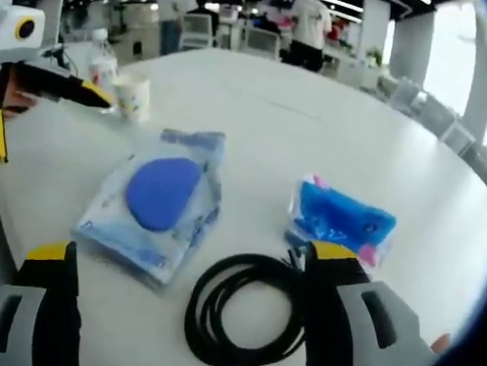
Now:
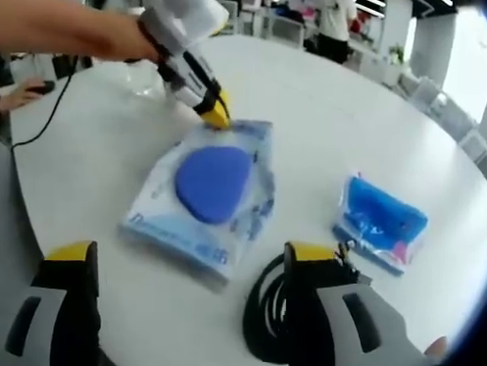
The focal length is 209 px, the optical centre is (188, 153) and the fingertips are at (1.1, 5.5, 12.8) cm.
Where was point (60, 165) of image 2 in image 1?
[28, 178]
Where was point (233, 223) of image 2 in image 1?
[175, 231]
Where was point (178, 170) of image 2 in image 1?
[129, 181]
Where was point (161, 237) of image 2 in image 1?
[106, 243]
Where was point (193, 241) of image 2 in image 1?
[135, 247]
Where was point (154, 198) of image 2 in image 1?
[104, 207]
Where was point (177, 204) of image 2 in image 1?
[125, 213]
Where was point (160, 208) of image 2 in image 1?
[109, 216]
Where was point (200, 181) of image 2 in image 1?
[148, 191]
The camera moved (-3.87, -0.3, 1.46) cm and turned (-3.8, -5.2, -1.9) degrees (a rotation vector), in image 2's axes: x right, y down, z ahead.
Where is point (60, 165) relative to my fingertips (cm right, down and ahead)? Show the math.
Same point in image 1: (28, 178)
Lens distortion: too large to triangulate
Depth ~ 25.4 cm
Right of the camera ~ -18.1 cm
Down from the camera ~ 1.6 cm
Offset = (right, down, depth) - fingertips = (-18.1, 1.6, 25.4) - (1.1, 5.5, 12.8) = (-19.2, -3.9, 12.6) cm
Between the fingers? no
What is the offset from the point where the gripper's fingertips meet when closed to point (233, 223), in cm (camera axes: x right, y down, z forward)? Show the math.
Same point in image 1: (175, 231)
Lens distortion: too large to triangulate
Depth ~ 18.5 cm
Right of the camera ~ 4.3 cm
Down from the camera ~ 6.5 cm
Offset = (right, down, depth) - fingertips = (4.3, 6.5, 18.5) - (1.1, 5.5, 12.8) = (3.2, 1.0, 5.7) cm
Between the fingers? no
